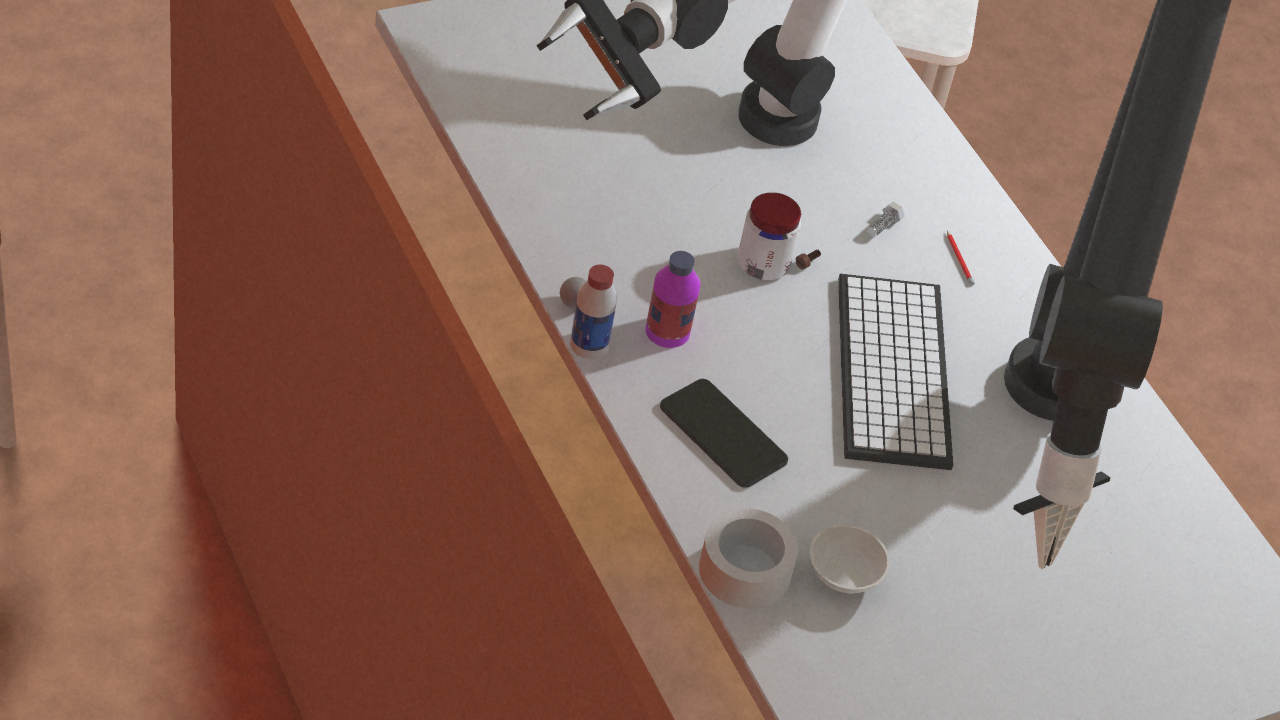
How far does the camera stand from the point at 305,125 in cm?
275.6

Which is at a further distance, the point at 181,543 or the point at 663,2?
the point at 181,543

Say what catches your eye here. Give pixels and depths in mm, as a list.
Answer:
- keyboard [894,372]: 3008 mm
- bolt [806,259]: 3120 mm

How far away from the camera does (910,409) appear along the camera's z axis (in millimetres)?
2969

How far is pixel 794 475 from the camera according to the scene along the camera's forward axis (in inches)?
114.05

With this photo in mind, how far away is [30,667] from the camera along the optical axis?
11.432 feet

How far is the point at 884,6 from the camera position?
4.009 metres

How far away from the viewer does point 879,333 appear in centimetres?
305.4

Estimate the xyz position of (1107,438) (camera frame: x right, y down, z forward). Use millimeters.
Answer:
(572, 96, 3003)

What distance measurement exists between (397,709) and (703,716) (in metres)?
0.714

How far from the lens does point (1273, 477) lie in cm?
404.5

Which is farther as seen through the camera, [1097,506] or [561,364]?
[561,364]

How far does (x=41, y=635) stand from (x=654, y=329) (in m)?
1.111

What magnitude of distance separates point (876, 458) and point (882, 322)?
0.219 meters

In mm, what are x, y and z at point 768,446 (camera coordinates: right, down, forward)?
(152, 103, 2911)

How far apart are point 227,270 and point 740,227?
689 millimetres

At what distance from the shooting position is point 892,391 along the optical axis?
2.988 metres

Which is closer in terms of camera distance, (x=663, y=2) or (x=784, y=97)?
(x=663, y=2)
